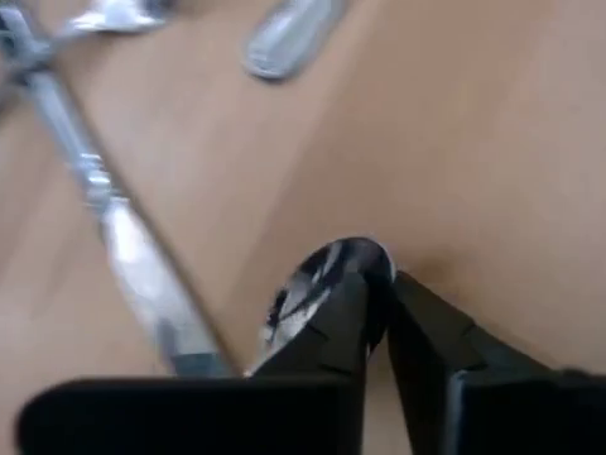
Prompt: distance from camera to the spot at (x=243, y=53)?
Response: Approx. 5.2 inches.

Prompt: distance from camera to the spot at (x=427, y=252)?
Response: Approx. 4.2 inches.

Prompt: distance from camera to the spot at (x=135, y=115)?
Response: Approx. 5.8 inches.

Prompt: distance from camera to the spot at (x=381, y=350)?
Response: Approx. 4.2 inches.

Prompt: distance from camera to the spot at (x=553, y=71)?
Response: Approx. 3.9 inches.

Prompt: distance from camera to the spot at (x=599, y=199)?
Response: Approx. 3.7 inches.

